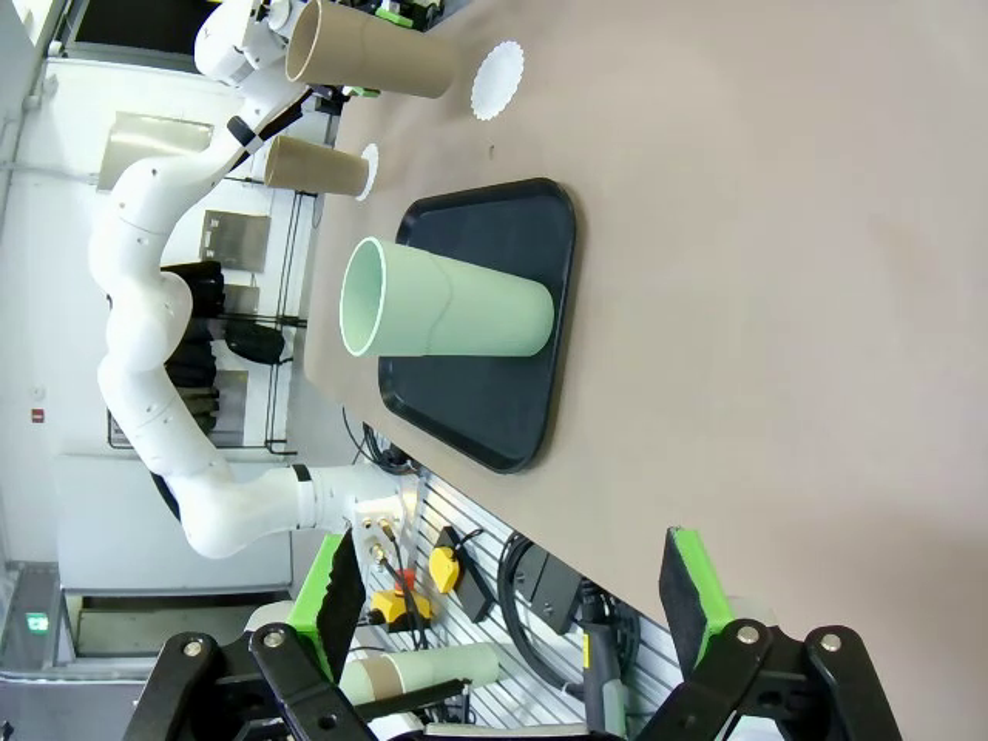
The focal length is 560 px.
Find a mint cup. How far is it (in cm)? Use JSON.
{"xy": [412, 301], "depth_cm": 37.7}
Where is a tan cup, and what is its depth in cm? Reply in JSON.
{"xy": [341, 45], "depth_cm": 43.3}
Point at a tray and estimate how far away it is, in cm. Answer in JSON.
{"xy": [485, 405], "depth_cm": 54.5}
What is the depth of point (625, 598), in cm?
38.7
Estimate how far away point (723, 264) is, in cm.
33.2
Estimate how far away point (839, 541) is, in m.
0.260
